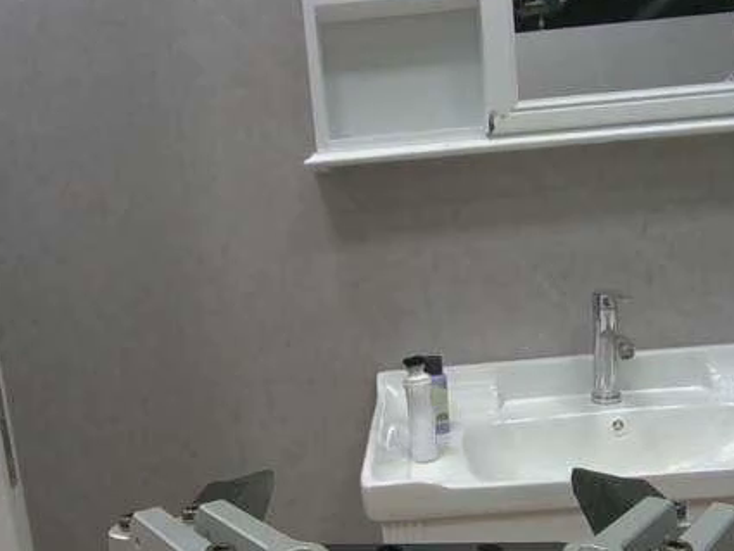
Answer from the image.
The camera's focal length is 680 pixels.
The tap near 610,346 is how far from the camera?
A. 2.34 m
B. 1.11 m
B.
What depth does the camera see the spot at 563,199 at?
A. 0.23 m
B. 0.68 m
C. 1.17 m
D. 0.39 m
C.
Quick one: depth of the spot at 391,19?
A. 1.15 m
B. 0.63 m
A.
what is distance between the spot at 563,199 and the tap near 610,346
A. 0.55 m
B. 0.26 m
B.
